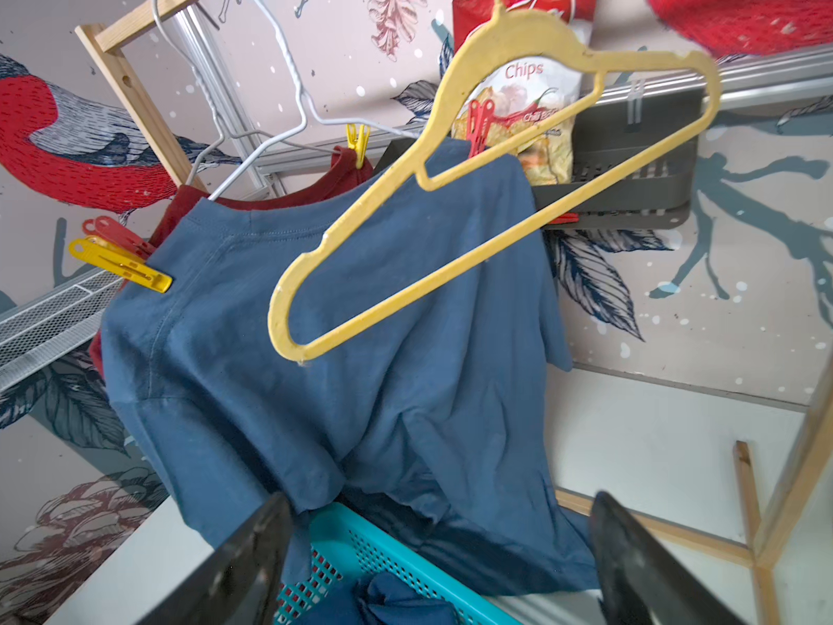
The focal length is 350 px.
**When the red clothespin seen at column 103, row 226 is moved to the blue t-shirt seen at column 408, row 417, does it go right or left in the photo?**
Right.

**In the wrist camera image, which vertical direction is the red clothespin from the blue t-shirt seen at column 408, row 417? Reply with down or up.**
Up.

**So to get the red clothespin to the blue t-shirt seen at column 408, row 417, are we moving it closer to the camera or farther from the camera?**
Farther.

